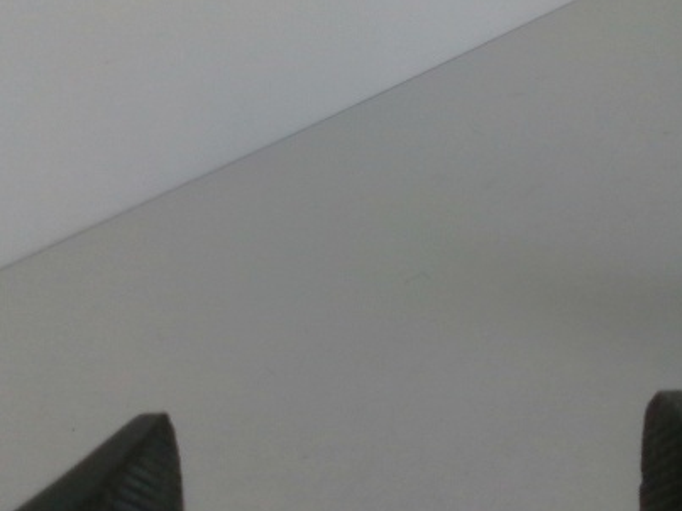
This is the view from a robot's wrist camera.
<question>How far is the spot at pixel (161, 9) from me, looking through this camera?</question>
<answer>approx. 21.0 in</answer>
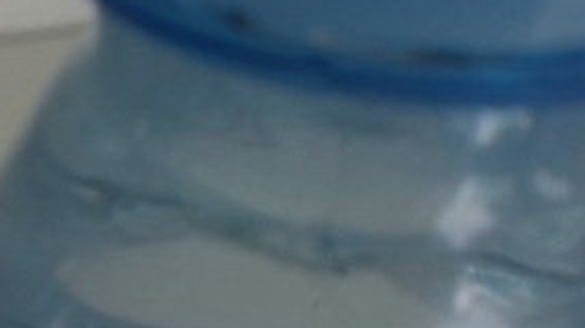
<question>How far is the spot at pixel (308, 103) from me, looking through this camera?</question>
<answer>approx. 13.3 in</answer>
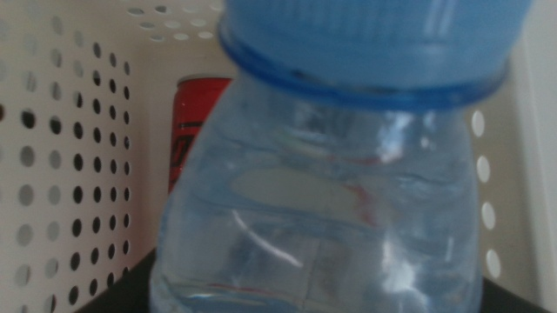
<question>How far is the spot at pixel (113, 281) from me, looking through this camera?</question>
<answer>approx. 8.9 in</answer>
